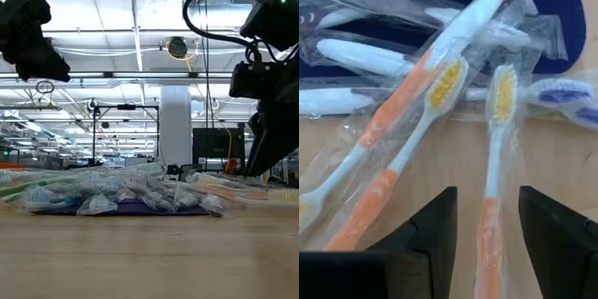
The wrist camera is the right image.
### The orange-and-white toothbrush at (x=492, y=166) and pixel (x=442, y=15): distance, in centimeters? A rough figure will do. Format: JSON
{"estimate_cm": 9}

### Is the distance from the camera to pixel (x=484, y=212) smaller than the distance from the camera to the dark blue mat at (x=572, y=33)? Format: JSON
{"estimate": true}

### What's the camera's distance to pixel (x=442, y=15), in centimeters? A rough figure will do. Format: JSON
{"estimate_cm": 15}

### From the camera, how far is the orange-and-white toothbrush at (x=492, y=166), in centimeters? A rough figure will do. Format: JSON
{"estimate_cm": 14}

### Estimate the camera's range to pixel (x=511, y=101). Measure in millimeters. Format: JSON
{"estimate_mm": 133}

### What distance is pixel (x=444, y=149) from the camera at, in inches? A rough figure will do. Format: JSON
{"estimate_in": 6}

